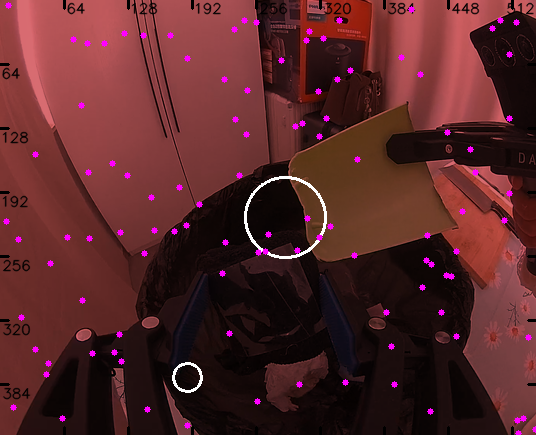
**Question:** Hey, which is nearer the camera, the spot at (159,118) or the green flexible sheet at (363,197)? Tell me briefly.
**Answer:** The green flexible sheet at (363,197), it seems.

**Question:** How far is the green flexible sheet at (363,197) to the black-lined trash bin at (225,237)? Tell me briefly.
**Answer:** Approximately 5.8 in.

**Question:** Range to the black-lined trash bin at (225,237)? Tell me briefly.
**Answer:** Depth: 9.3 in.

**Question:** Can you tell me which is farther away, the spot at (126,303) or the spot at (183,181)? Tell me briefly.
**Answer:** I'd go with the spot at (183,181).

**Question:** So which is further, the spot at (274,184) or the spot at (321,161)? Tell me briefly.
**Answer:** The farther one is the spot at (274,184).

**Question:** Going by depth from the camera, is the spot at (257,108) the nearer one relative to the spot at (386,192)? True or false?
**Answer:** False

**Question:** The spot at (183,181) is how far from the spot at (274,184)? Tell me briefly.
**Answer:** Roughly 42.1 in.

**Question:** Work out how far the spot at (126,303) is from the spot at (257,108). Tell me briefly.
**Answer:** approx 44.3 in

